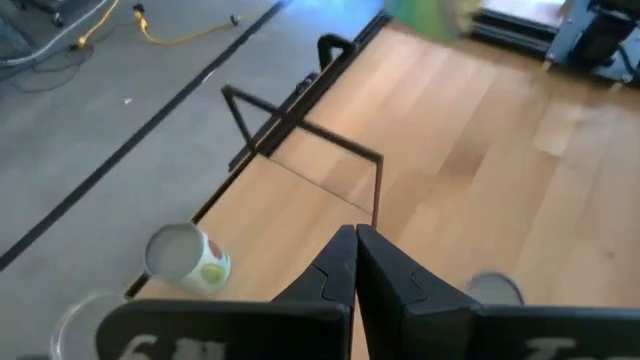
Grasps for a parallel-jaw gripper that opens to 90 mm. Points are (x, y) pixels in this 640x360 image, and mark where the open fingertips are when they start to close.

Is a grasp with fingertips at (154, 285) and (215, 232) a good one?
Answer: Yes

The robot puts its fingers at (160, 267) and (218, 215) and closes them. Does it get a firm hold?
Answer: No

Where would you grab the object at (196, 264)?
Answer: [[158, 292], [210, 227]]

